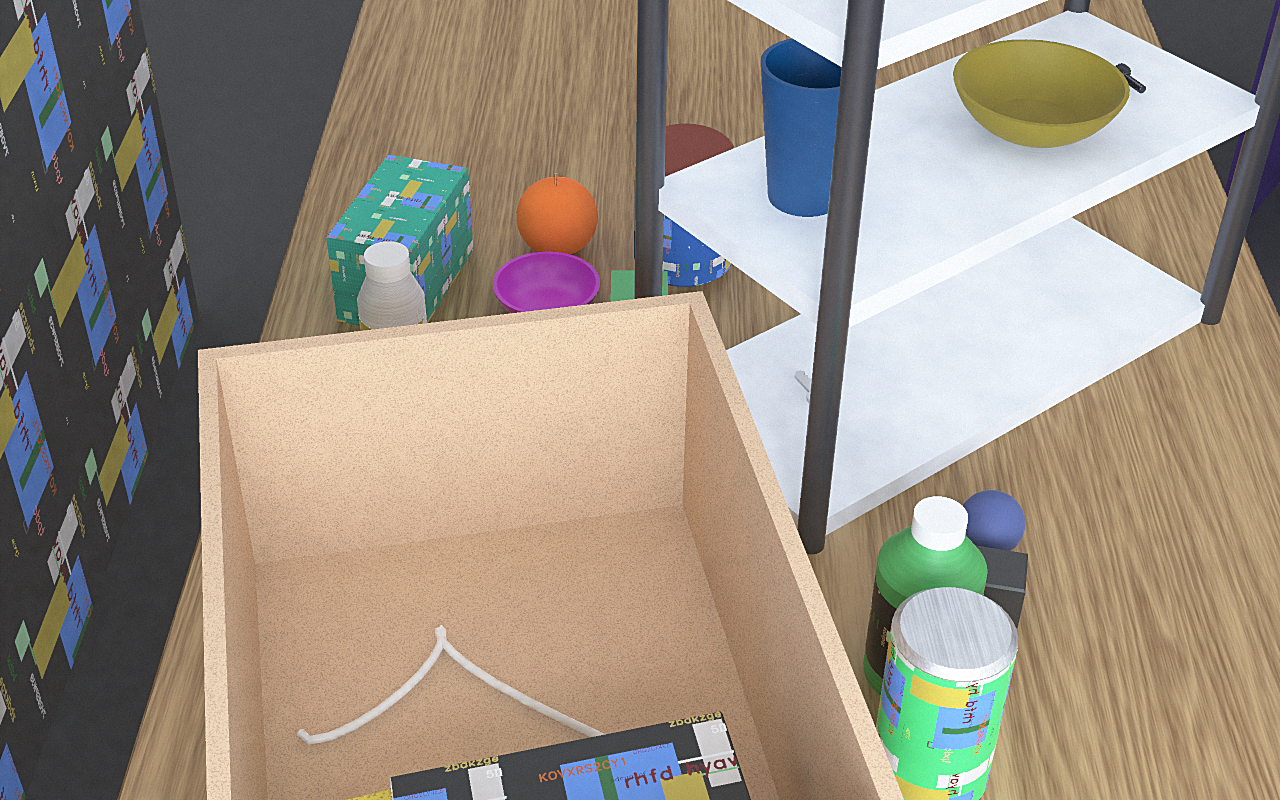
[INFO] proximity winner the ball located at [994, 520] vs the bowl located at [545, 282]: The ball.
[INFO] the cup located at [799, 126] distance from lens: 40.5 inches.
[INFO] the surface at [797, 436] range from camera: 46.4 inches.
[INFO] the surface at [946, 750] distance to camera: 36.0 inches.
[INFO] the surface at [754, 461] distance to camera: 36.5 inches.
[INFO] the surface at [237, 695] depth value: 33.5 inches.
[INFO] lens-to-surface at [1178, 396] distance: 48.8 inches.
